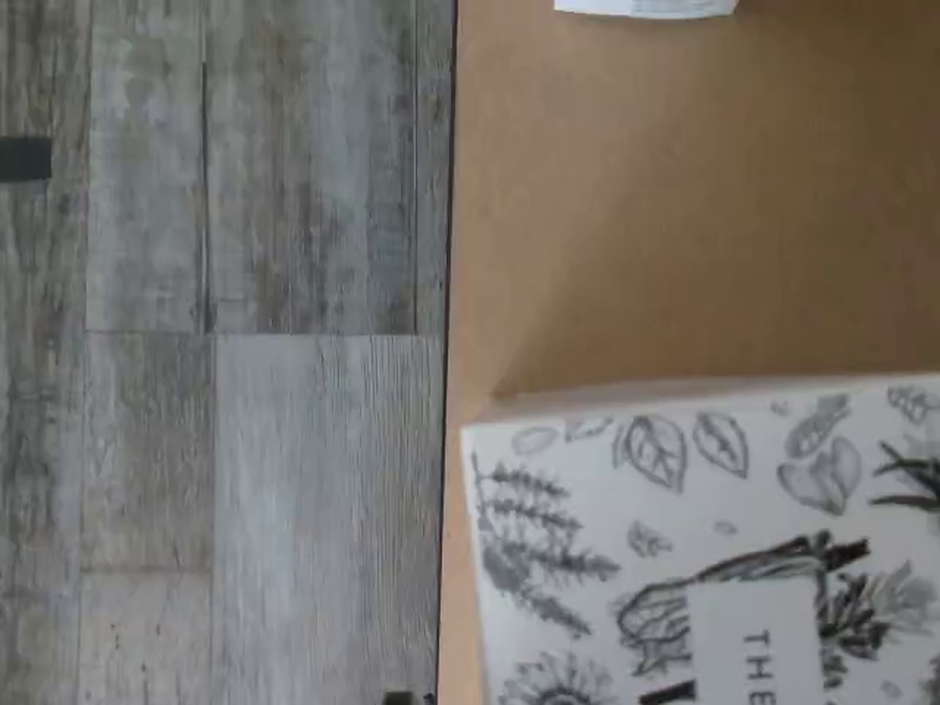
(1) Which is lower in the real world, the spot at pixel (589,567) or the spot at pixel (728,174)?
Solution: spot at pixel (728,174)
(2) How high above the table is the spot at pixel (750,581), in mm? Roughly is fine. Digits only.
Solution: 184
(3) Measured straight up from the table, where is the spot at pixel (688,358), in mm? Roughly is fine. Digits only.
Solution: 0
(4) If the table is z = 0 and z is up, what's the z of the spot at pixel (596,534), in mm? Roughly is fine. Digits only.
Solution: 182
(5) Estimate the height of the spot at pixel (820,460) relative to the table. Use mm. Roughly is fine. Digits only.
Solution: 184
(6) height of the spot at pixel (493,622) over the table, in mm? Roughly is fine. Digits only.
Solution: 180
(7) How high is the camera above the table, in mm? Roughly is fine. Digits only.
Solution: 289
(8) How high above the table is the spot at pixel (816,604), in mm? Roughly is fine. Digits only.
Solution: 185
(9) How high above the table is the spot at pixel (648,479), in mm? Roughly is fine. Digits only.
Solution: 182
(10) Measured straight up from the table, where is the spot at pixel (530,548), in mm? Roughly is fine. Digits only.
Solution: 181
